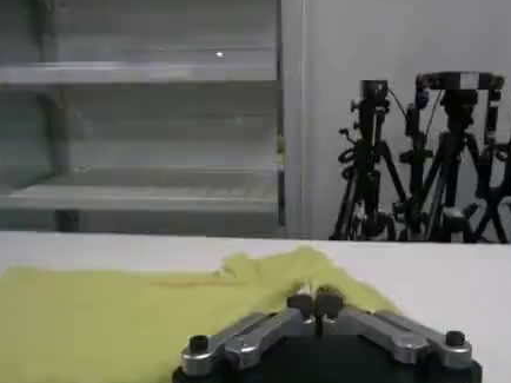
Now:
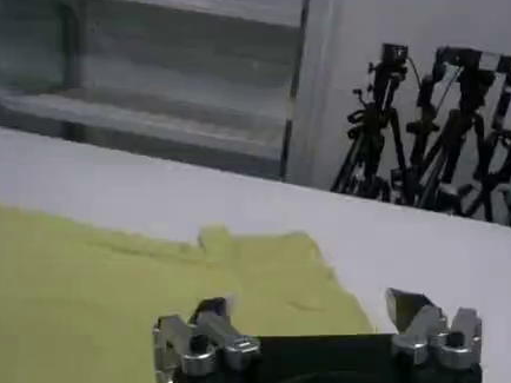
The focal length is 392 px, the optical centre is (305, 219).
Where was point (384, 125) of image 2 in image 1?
[377, 160]
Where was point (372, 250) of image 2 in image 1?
[396, 300]
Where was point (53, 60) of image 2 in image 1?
[39, 152]
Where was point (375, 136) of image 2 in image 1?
[369, 172]
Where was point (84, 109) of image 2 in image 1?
[73, 194]
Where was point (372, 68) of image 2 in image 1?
[354, 107]
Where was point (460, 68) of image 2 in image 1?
[442, 92]
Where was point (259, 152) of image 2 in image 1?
[256, 208]
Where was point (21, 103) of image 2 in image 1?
[10, 199]
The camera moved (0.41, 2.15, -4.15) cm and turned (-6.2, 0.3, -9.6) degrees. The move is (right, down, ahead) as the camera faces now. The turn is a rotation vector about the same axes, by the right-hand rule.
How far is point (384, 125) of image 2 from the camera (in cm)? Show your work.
Match in image 1: (377, 160)
Lens distortion: small
With the camera's turn undone = (377, 160) rotated by (6.2, -0.3, 9.6) degrees = (389, 129)
Disparity in x = 389 − 384 = 5 px, too small to triangulate
Depth ≈ 109.5 cm
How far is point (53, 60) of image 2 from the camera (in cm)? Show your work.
Match in image 1: (39, 152)
Lens distortion: small
With the camera's turn undone = (39, 152) rotated by (6.2, -0.3, 9.6) degrees = (47, 61)
Disparity in x = 47 − 53 = -6 px, too small to triangulate
Depth ≈ 140.8 cm
